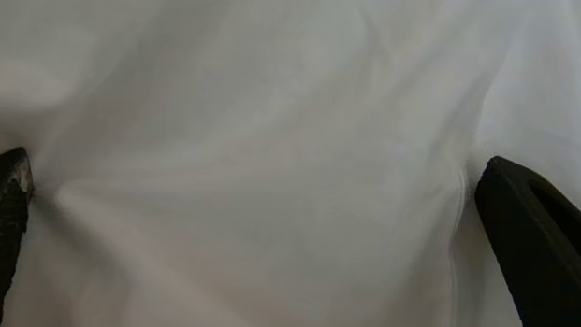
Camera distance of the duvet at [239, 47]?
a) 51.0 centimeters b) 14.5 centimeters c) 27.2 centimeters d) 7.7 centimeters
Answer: b
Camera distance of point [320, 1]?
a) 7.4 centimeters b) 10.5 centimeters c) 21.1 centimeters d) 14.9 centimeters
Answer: d
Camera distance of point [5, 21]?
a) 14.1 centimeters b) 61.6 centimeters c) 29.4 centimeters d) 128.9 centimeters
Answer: a
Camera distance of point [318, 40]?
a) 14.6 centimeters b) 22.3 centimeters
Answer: a
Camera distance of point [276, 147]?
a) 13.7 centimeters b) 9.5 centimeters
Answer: a
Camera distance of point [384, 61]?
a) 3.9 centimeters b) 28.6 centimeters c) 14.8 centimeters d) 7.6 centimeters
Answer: c
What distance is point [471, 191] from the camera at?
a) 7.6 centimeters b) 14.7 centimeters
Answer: b
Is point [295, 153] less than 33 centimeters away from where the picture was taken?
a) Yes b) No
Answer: a
